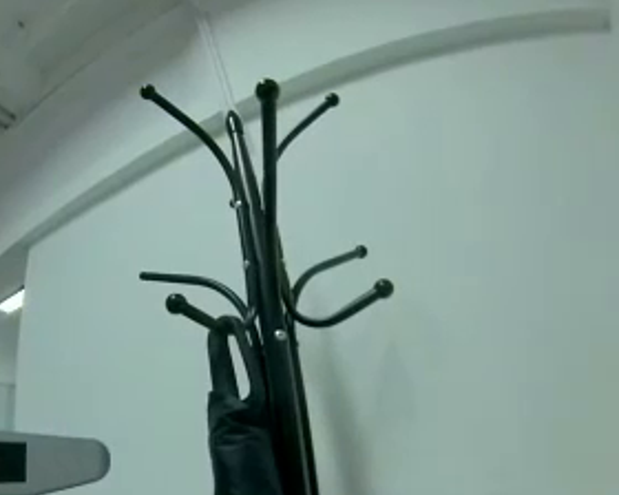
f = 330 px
Q1. From the camera, how far is the spot at (465, 445)? Tell me briefly.
A1. 21.4 inches, roughly.

Q2. From this vantage point, how far off is the spot at (279, 343)? Tell me briefly.
A2. The camera is 14.5 inches from the spot at (279, 343).

Q3. 82 inches: is the spot at (202, 60) farther than that from the camera?
A3. no

Q4. I'd like to know how much farther the spot at (379, 133) is than the spot at (452, 440) from where the camera is. Tell me briefly.
A4. It's 15.1 inches farther away.

Q5. From this vantage point, how far off is the spot at (255, 244)? Tell me briefly.
A5. Close to 16.9 inches.

Q6. I'd like the distance from the camera to the spot at (306, 89). Tell me briefly.
A6. Its depth is about 43.0 inches.

